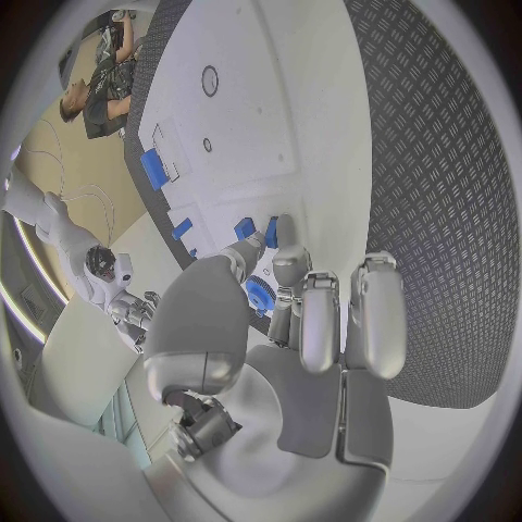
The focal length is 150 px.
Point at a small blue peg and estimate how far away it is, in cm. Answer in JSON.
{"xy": [247, 227], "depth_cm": 14.4}
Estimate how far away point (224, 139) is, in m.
0.115
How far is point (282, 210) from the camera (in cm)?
12.3
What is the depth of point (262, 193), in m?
0.126
